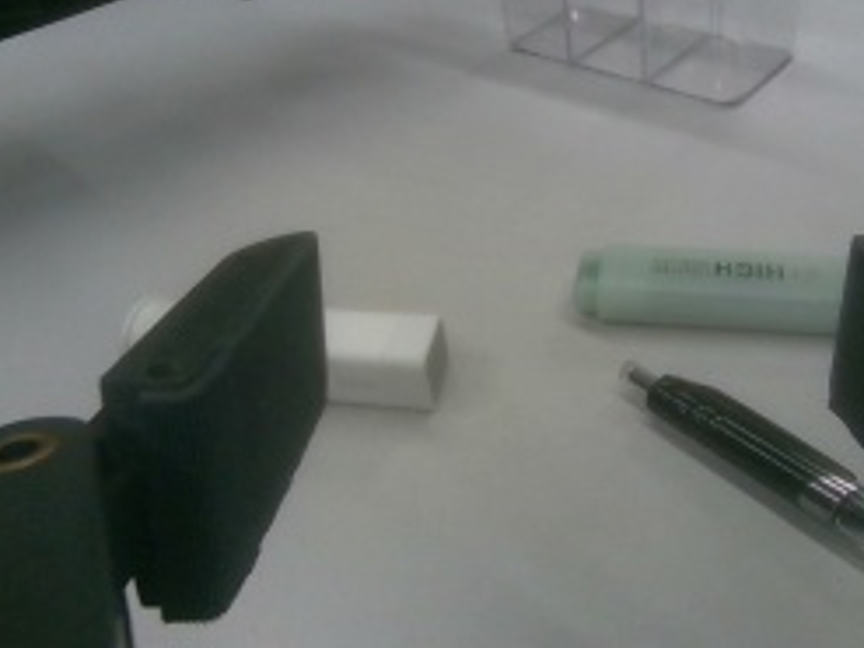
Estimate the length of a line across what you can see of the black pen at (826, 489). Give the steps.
Actual size ~ 1.2 cm
Edge pixels: (810, 514), (841, 468)
Size in pixels = sqrt((841 - 810)**2 + (514 - 468)**2) = 55 px
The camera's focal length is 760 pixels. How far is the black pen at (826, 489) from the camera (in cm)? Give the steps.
Distance = focal length * actual size / size in pixels = 760 * 1.2 / 55 = 16.6 cm
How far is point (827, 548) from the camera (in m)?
0.17
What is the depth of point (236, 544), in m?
0.07
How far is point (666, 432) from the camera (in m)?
0.19
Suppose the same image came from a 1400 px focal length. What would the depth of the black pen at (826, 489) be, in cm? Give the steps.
Distance = focal length * actual size / size in pixels = 1400 * 1.2 / 55 = 30.5 cm
